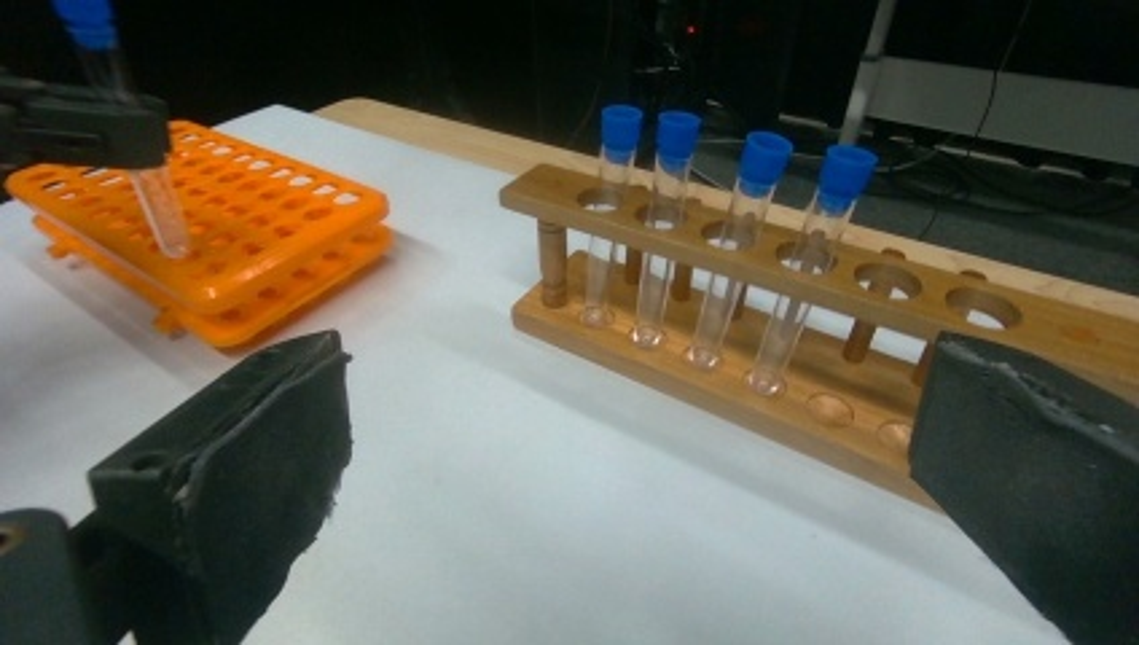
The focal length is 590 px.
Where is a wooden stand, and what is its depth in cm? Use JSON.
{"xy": [844, 409], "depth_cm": 25.5}
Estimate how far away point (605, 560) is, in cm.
22.0
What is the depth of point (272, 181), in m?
0.368
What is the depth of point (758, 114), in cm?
166.7
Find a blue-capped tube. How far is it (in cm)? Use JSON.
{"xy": [764, 154], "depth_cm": 20.4}
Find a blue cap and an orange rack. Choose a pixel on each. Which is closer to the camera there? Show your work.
Blue cap: pixel (847, 165), depth ≈ 19.3 cm
Orange rack: pixel (286, 227), depth ≈ 32.8 cm
Depths: 19.3 < 32.8
Closer: blue cap
